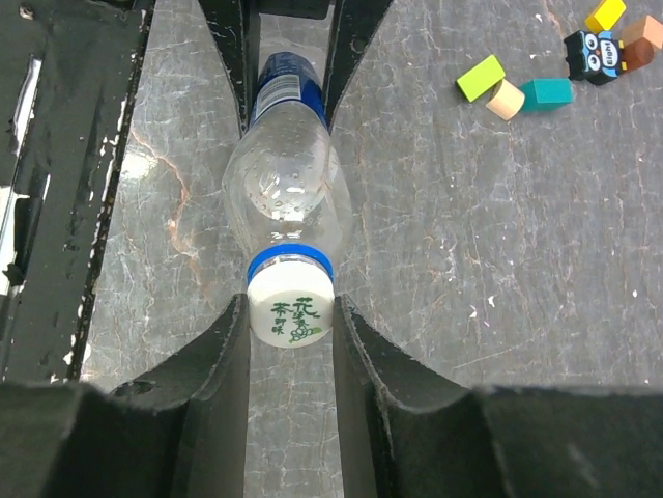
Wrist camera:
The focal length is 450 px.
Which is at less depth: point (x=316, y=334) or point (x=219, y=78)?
point (x=316, y=334)
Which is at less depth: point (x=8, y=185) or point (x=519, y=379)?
point (x=8, y=185)
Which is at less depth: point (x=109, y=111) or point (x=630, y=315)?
point (x=109, y=111)
